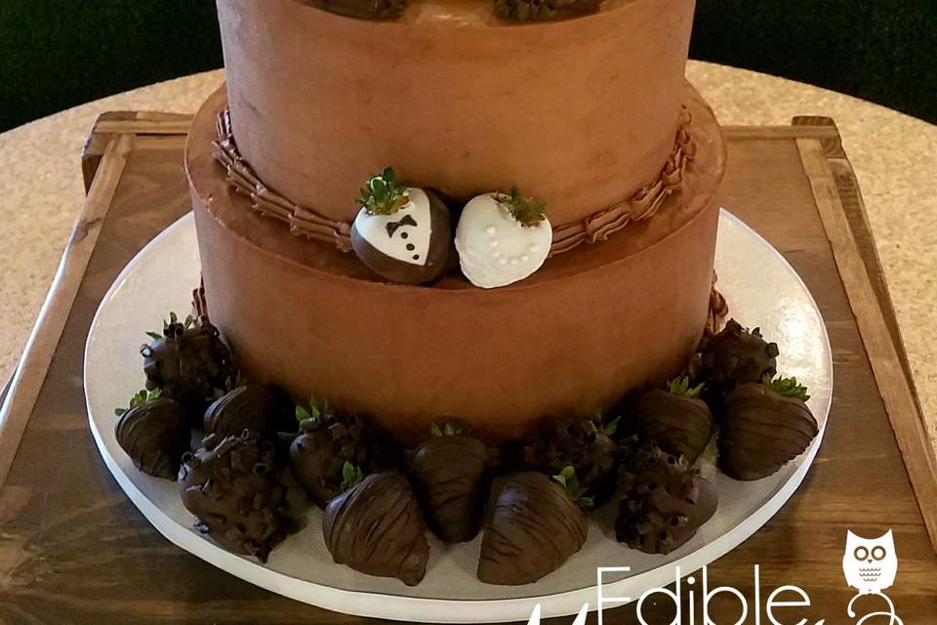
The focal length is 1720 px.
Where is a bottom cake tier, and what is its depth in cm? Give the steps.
Location: (456, 320)
Edge pixels: (210, 309), (706, 312)
Span in the image = √((706 − 210)² + (312 − 309)²) = 496 px
Physical span ≈ 22.8 cm
Distance from the camera = focal length × physical span / span in the image = 1720 × 22.8 / 496 = 79.1 cm
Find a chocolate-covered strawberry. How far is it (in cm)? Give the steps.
Location: (235, 493)
Edge pixels: (208, 436), (265, 560)
Span in the image = √((265 − 208)² + (560 − 436)²) = 136 px
Physical span ≈ 6.1 cm
Distance from the camera = focal length × physical span / span in the image = 1720 × 6.1 / 136 = 77.1 cm
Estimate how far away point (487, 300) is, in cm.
75.3
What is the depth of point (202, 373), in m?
0.831
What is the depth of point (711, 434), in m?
0.822
